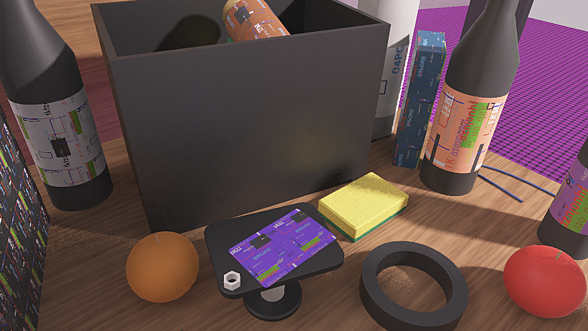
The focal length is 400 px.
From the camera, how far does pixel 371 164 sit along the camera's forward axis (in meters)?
0.611

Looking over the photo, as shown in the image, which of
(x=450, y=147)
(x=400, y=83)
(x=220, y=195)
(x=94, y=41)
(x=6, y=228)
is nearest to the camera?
(x=6, y=228)

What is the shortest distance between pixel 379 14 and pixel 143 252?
43.3 cm

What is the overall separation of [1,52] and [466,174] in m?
0.552

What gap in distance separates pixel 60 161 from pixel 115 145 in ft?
0.556

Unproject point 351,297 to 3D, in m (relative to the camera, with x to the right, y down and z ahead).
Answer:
(0.059, 0.137, 0.415)

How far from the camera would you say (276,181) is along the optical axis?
50.6 centimetres

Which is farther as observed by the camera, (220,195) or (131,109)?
(220,195)

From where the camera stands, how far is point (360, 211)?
48.7 centimetres

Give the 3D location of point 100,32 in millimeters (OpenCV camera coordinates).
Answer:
(-194, -133, 400)

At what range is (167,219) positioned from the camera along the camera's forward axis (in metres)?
0.460

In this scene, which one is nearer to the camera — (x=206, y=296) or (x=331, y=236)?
(x=331, y=236)

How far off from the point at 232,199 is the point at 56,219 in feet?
0.724

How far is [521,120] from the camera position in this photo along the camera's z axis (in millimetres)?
2432

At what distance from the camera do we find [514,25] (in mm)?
442

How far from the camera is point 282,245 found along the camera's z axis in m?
0.361

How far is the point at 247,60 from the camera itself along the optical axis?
1.305 ft
